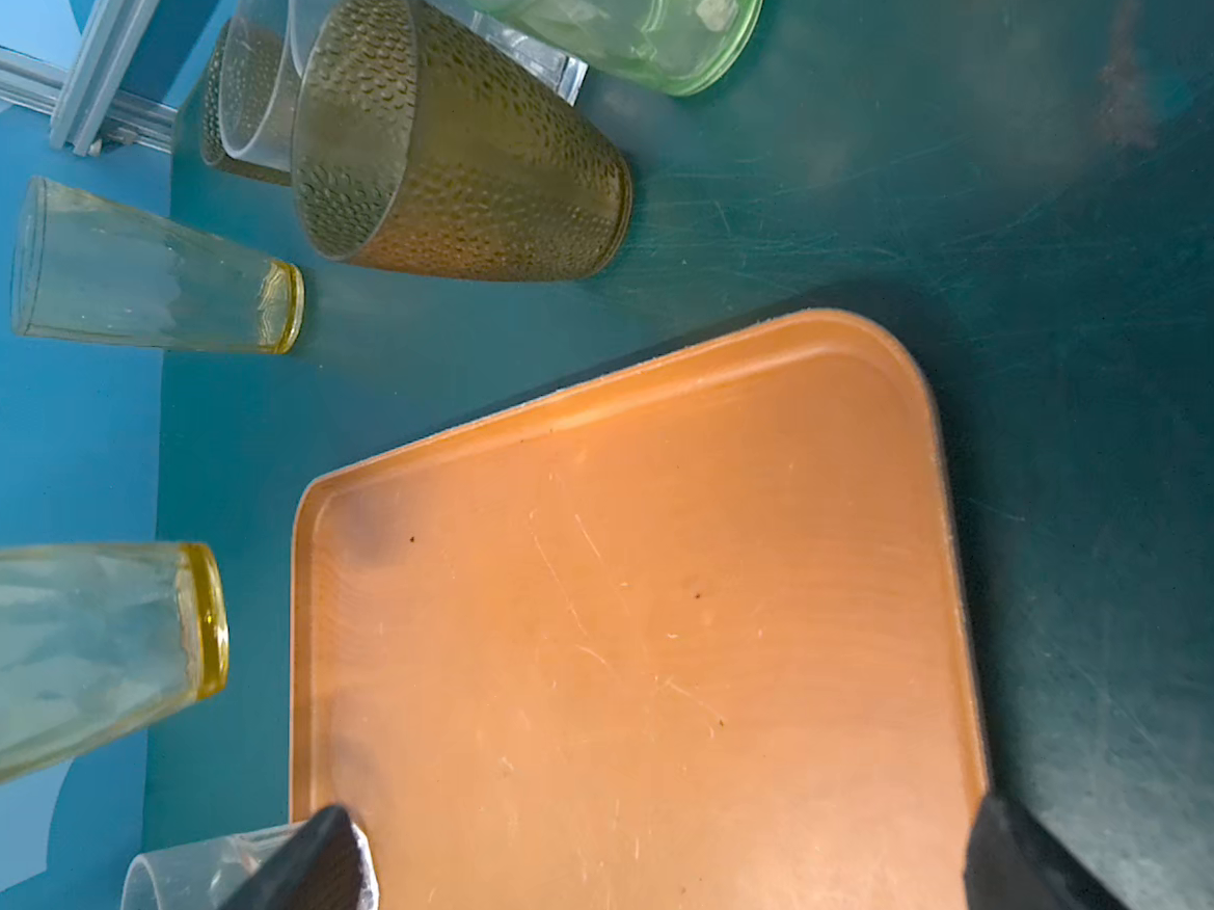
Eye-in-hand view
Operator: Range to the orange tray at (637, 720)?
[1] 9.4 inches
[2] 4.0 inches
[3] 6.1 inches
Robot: 1
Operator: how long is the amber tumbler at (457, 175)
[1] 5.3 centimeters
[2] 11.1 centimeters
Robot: 2
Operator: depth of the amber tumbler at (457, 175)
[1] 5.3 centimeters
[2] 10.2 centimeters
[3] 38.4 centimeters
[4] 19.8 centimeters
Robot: 4
